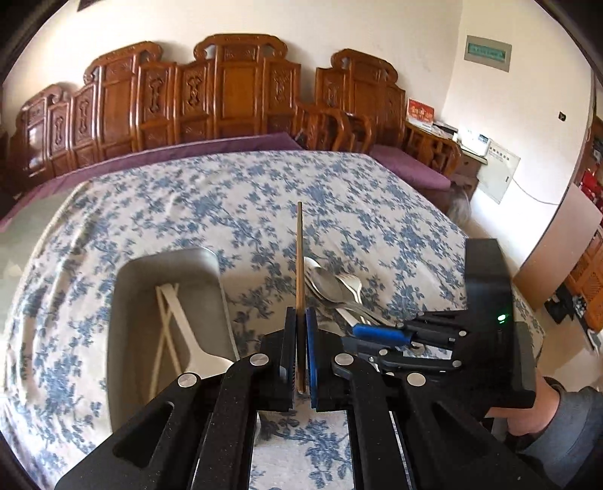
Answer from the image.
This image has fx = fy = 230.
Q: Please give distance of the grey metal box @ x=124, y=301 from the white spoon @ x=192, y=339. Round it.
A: About 9cm, straight-line.
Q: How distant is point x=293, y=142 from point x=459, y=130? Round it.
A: approx 146cm
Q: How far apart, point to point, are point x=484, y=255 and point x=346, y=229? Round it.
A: 29cm or so.
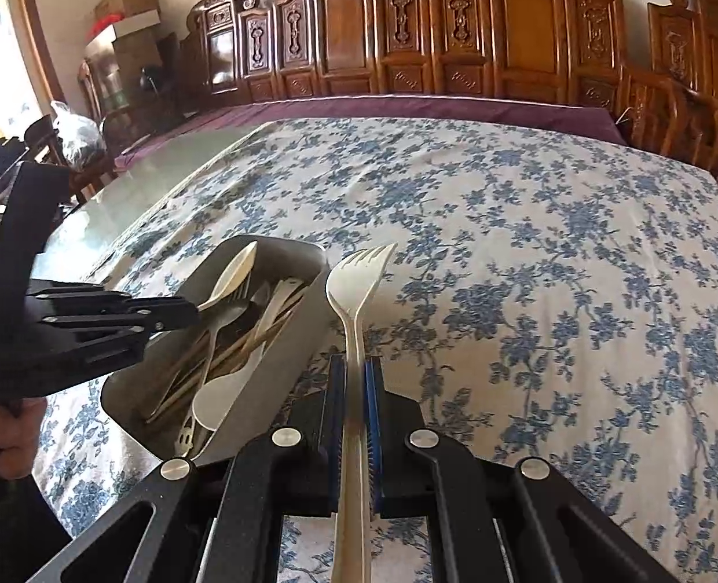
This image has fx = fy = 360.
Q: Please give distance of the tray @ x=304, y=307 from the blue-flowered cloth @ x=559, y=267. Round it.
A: About 24cm, straight-line.
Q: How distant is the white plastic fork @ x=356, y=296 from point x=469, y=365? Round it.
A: approx 15cm
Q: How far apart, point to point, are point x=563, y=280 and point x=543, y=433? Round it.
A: 15cm or so.
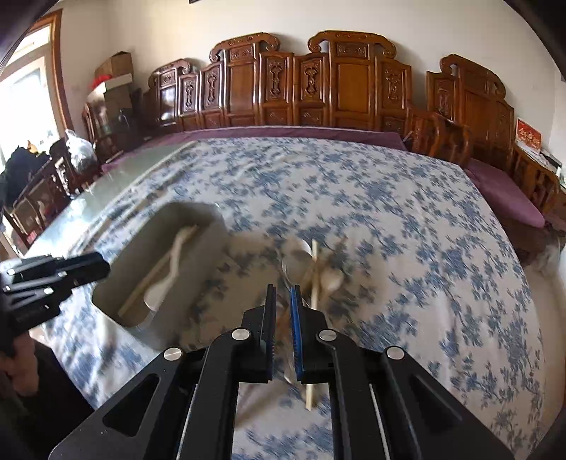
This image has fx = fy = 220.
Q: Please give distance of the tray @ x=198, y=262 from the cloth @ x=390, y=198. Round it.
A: About 35cm, straight-line.
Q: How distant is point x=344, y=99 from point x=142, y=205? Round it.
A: approx 116cm
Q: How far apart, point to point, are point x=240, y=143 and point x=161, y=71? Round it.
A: 150cm or so.
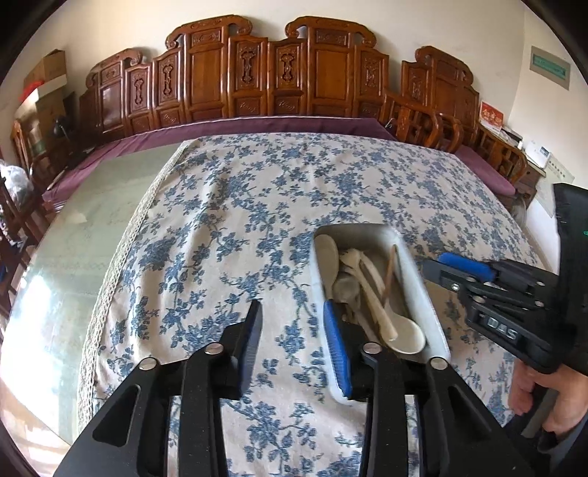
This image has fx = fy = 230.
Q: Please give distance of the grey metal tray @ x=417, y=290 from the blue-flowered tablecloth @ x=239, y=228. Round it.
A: About 27cm, straight-line.
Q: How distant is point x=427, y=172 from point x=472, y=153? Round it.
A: approx 103cm
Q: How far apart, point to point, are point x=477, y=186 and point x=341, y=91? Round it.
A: 92cm or so.
